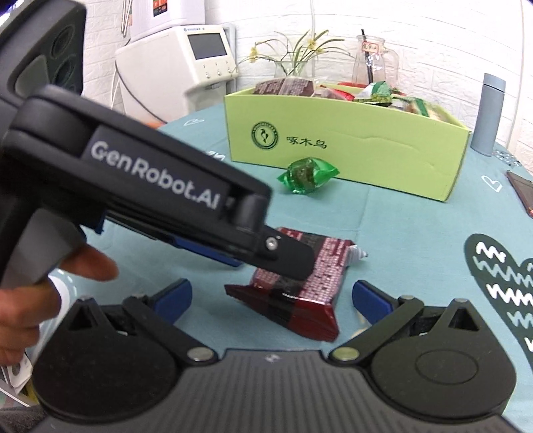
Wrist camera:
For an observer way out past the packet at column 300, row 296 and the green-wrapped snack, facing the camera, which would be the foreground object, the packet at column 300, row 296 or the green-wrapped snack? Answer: The green-wrapped snack.
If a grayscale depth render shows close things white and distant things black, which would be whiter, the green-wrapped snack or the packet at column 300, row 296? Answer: The packet.
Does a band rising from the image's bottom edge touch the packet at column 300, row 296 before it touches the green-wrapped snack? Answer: Yes.
